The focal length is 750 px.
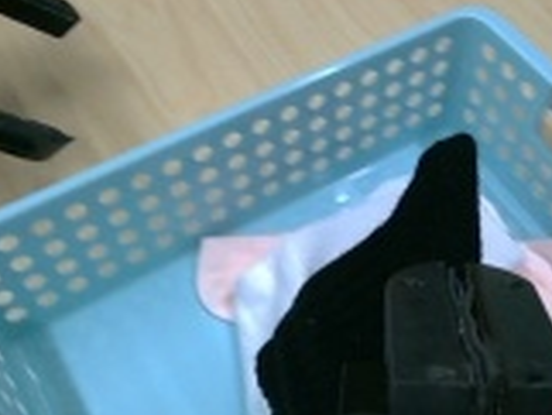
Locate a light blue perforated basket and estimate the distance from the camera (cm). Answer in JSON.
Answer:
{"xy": [94, 210], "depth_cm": 33.9}

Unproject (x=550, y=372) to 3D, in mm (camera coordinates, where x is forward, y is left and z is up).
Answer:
(76, -30, -18)

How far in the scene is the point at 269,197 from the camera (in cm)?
39.3

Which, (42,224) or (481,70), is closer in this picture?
(42,224)

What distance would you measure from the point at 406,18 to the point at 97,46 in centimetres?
19.4

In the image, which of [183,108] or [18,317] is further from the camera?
[183,108]

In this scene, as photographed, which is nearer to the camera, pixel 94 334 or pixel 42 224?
pixel 42 224

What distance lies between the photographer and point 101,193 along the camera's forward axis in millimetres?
334

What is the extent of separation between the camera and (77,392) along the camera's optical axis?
0.359 m

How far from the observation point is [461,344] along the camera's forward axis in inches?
3.39

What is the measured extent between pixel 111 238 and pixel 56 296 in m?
0.040

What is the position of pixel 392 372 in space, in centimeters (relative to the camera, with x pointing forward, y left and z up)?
(8.0, -1.3, -1.8)

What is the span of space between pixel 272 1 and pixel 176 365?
0.847 feet

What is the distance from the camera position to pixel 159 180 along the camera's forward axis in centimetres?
34.5

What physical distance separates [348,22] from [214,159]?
0.608 feet

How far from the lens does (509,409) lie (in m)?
0.074

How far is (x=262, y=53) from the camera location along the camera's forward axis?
1.577 feet

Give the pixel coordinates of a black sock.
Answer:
[378, 272]

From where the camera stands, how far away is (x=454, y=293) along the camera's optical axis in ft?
0.348
